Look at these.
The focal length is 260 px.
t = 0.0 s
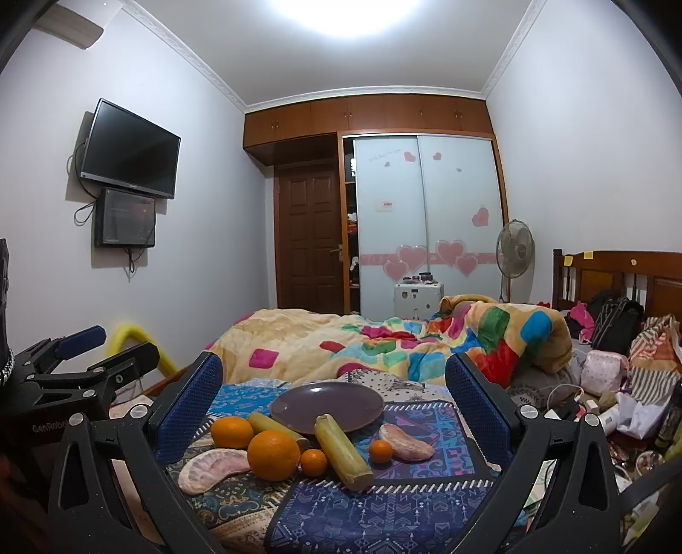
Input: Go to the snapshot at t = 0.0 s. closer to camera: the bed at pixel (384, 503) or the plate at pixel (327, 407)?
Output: bed
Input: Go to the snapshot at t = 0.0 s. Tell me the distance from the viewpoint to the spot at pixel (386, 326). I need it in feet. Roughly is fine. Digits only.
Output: 4
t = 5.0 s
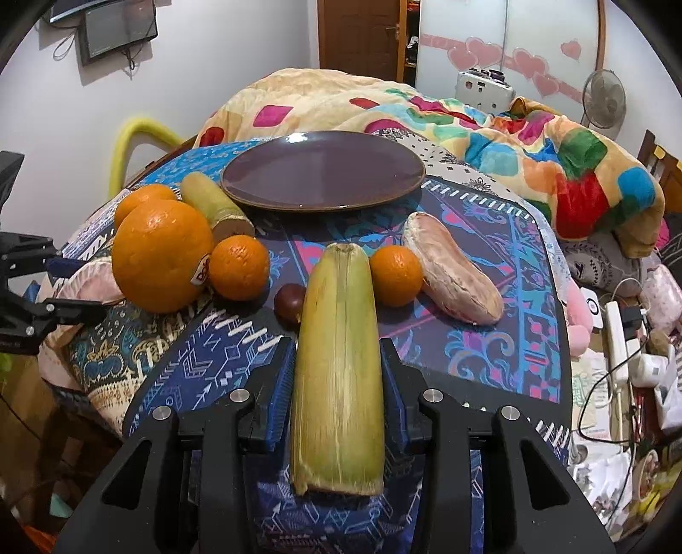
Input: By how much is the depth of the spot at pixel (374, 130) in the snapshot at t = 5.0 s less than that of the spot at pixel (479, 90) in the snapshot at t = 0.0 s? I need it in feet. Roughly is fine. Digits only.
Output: 5
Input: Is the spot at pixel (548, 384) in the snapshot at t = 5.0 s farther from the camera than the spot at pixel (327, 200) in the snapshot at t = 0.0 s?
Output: no
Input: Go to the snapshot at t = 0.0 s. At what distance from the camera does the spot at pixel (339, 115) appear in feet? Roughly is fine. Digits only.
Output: 7
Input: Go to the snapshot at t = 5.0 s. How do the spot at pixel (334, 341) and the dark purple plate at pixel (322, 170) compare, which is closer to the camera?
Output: spot at pixel (334, 341)
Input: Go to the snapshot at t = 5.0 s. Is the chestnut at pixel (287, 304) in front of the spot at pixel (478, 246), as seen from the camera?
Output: yes
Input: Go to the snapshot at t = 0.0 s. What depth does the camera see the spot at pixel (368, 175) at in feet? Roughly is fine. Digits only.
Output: 7
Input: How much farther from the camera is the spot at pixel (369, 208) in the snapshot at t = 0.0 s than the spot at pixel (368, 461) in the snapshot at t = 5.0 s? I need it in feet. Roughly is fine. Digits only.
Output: 7
